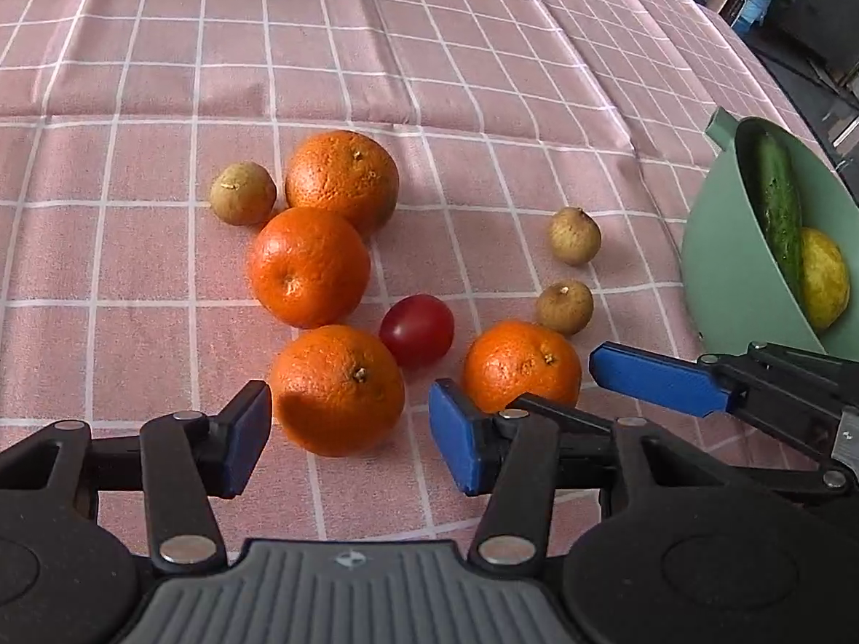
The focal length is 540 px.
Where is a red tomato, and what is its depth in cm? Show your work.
Pixel: (417, 329)
Endpoints: (399, 301), (440, 359)
Apparent size = √((440 - 399)² + (359 - 301)²) = 71 px
Actual size ≈ 2.6 cm
Depth = focal length × actual size / apparent size = 540 × 2.6 / 71 = 19.8 cm
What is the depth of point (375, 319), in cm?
21.4
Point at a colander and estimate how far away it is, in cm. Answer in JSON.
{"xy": [784, 329], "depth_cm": 17.7}
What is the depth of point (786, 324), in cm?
17.6
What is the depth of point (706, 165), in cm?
34.8
